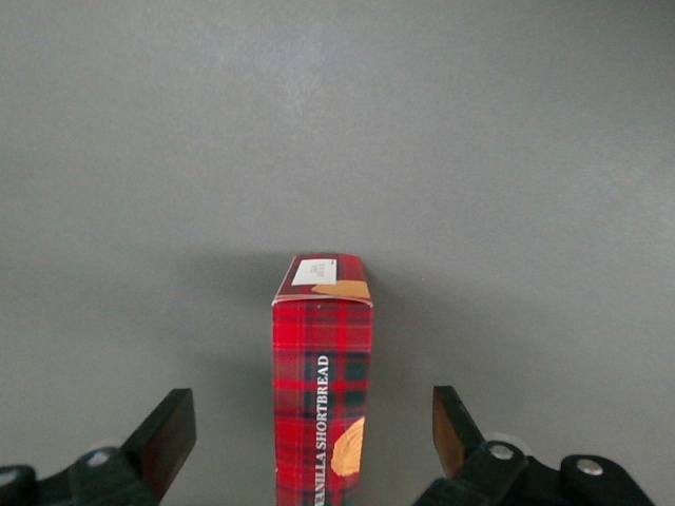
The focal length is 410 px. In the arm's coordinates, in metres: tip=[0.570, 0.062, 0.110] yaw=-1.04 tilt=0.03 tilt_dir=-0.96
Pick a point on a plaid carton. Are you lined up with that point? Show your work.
Plaid carton: at (322, 381)
Going straight down, the gripper lands at: (310, 383)
Gap right in the picture ≈ 0.005 m
Gap up in the picture ≈ 0.001 m
Picture right, in the arm's axes = (cos(yaw), sin(yaw)) = (cos(-1.04), sin(-1.04)) = (0.506, -0.862)
Picture up, in the arm's axes = (-sin(yaw), cos(yaw)) = (0.862, 0.506)
Move = gap right × picture right + gap up × picture up = 0.005 × (0.506, -0.862) + 0.001 × (0.862, 0.506) = (0.003, -0.004) m
New position = tip + move = (0.570, 0.062) + (0.003, -0.004) = (0.573, 0.058) m
Length of the move = √(0.003² + (-0.004)²) = 0.005 m
Lined up (within 0.02 m)? 0.005 < 0.02, so yes
